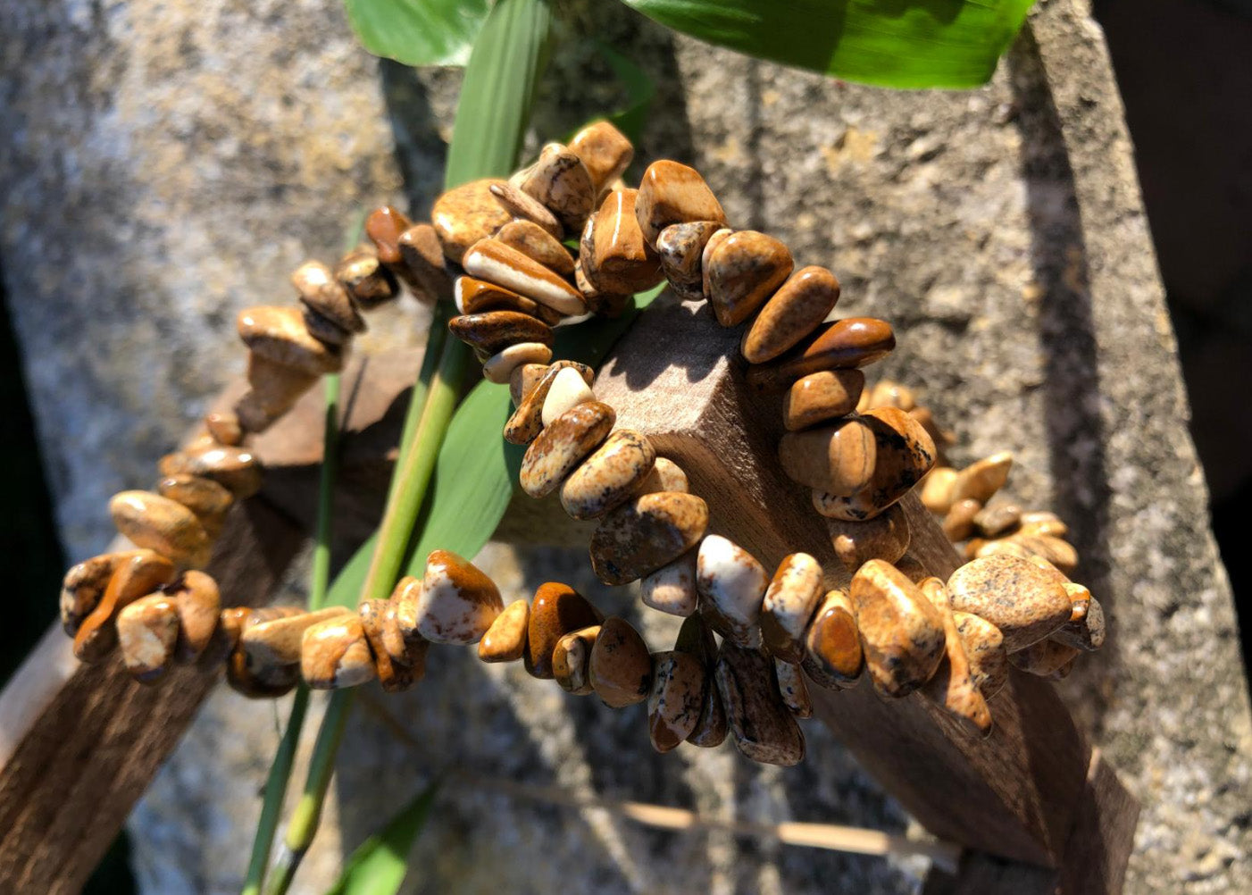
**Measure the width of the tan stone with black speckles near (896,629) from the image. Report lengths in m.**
0.006 metres.

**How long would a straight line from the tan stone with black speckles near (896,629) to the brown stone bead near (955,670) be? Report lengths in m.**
0.006 metres.

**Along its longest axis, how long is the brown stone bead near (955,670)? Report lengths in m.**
0.012 metres.

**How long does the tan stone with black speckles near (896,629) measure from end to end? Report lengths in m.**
0.010 metres.

